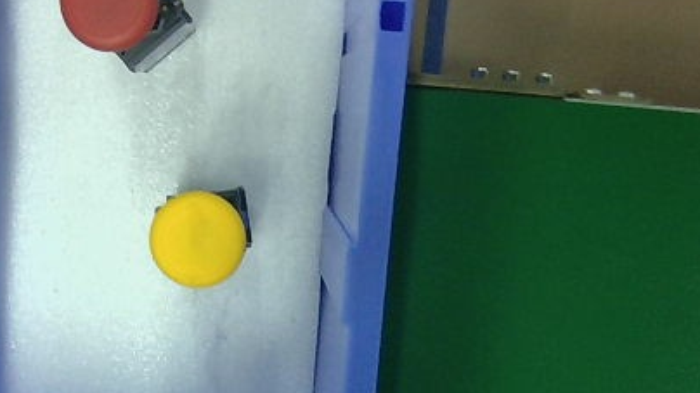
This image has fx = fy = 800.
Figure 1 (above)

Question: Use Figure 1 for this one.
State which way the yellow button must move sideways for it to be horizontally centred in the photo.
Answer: right

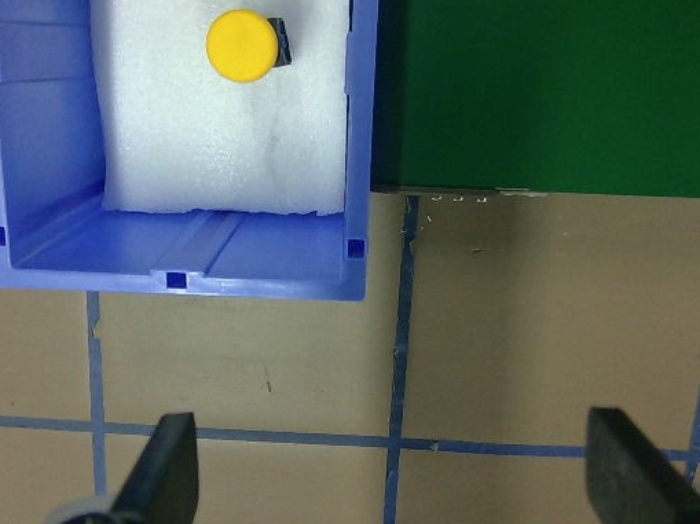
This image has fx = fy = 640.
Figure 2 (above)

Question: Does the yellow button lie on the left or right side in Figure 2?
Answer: left

